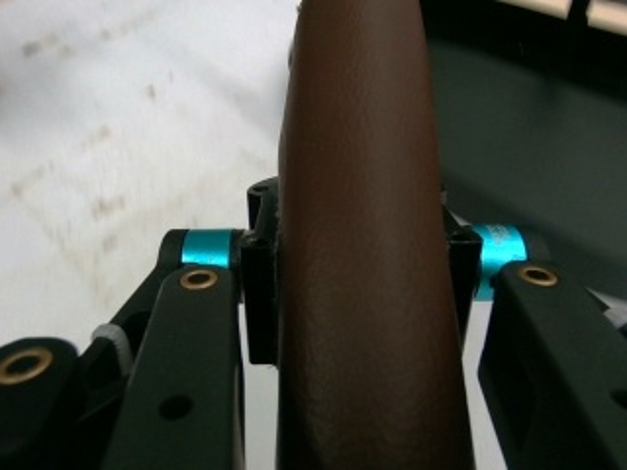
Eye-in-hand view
1. Is the spot at pixel (108, 400) nearer the camera than the spot at pixel (140, 51), or is it the reverse? Use a full sentence.
Of the spot at pixel (108, 400) and the spot at pixel (140, 51), the shallower in depth is the spot at pixel (108, 400).
2. Estimate the distance that separates the brown case @ (369, 243) and the spot at pixel (383, 398). Use a full sentence.
The vector from the brown case @ (369, 243) to the spot at pixel (383, 398) has a length of 2.4 cm.
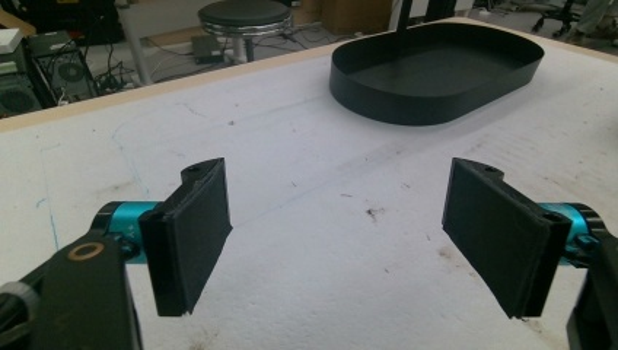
3. Is the tray @ (379, 110) nearer the camera than the spot at pixel (354, 231), or is it the reverse? Use a full sentence.
Of the tray @ (379, 110) and the spot at pixel (354, 231), the shallower in depth is the spot at pixel (354, 231).
4. Estimate the distance that separates the spot at pixel (128, 247) and the tray @ (379, 110). Use a full sentence.
The vector from the spot at pixel (128, 247) to the tray @ (379, 110) has a length of 25.8 cm.
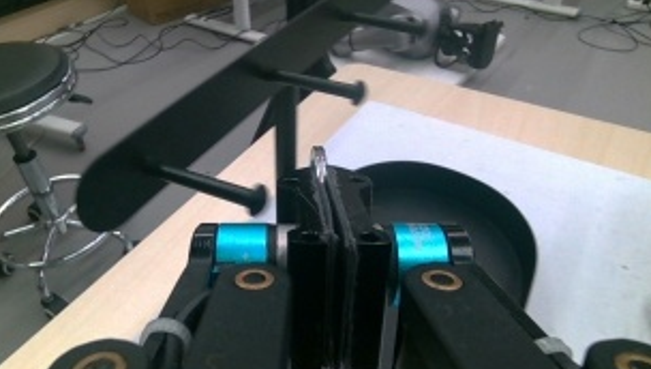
5. Is the spot at pixel (1, 294) nearer the camera than the spot at pixel (476, 161), or is it the reverse? Use a full sentence.
Of the spot at pixel (1, 294) and the spot at pixel (476, 161), the shallower in depth is the spot at pixel (476, 161).
6. Estimate the distance that separates the spot at pixel (579, 35) and the spot at pixel (243, 9). Use a full sentence.
The vector from the spot at pixel (579, 35) to the spot at pixel (243, 9) has a length of 158.4 cm.
